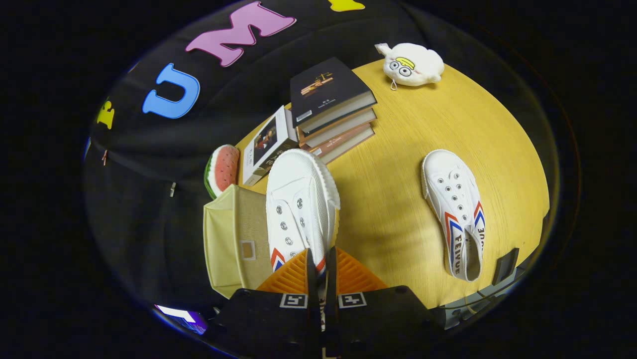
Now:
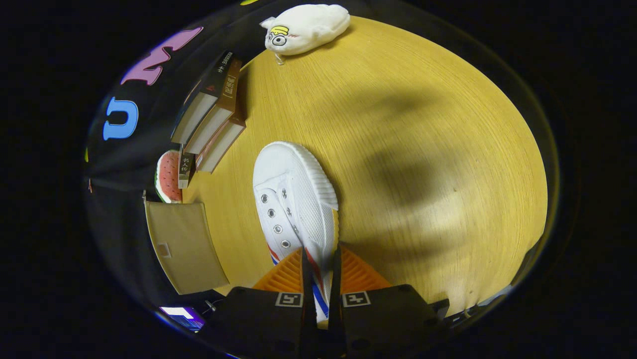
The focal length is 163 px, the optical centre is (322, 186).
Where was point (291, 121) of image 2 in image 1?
[426, 138]
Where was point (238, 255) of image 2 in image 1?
[355, 250]
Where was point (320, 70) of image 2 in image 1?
[435, 106]
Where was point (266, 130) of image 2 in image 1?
[403, 140]
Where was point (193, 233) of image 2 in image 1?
hidden
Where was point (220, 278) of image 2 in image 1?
hidden
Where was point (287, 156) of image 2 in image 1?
[453, 159]
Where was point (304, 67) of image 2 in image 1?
[420, 100]
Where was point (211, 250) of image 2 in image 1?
hidden
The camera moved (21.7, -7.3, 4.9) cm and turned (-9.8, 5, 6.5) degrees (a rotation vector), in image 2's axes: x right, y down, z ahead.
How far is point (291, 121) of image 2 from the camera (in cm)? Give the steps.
Match in image 1: (426, 138)
Lens distortion: too large to triangulate
Depth by eye: about 21.4 cm
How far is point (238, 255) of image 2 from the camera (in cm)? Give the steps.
Match in image 1: (355, 250)
Lens distortion: too large to triangulate
Depth by eye: about 26.6 cm
